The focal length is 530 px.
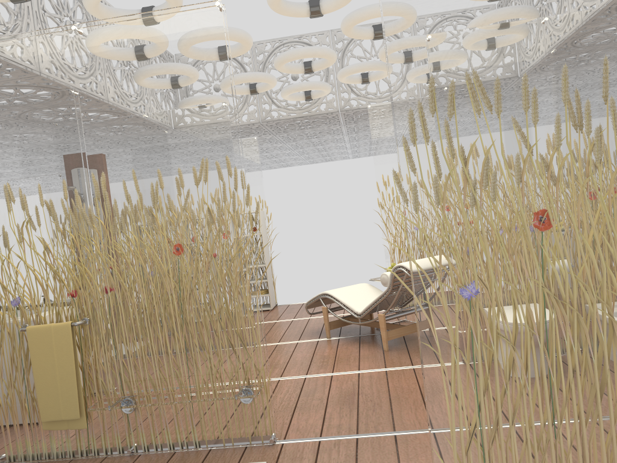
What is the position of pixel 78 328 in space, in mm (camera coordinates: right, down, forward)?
(-1396, 586, 3237)

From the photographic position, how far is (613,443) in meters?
1.74

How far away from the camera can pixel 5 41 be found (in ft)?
10.5

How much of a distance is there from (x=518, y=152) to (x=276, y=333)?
486 centimetres

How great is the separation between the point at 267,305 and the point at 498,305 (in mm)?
6596

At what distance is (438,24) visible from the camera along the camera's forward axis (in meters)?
1.74

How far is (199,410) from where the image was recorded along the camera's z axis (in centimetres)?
318

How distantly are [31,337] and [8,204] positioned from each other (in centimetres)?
82

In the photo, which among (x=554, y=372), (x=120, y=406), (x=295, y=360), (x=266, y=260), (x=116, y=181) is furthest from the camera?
(x=266, y=260)

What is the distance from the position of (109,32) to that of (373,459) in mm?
2830

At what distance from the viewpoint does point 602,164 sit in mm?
1706

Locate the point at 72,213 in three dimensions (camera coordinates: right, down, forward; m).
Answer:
(-1.42, -0.11, 3.21)

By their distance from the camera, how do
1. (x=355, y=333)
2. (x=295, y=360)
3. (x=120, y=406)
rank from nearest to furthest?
(x=120, y=406) → (x=295, y=360) → (x=355, y=333)

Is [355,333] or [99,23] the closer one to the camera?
[99,23]

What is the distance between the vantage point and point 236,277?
312 centimetres

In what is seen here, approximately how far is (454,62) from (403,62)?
0.16 meters

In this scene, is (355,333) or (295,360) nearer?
(295,360)

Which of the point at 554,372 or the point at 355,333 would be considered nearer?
the point at 554,372

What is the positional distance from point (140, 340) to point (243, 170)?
1.19 metres

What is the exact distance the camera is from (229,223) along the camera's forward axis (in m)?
3.11

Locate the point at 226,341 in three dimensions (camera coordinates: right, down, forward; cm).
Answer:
(-48, 65, 314)

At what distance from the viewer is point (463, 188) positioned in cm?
175

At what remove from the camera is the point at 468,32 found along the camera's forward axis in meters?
1.73
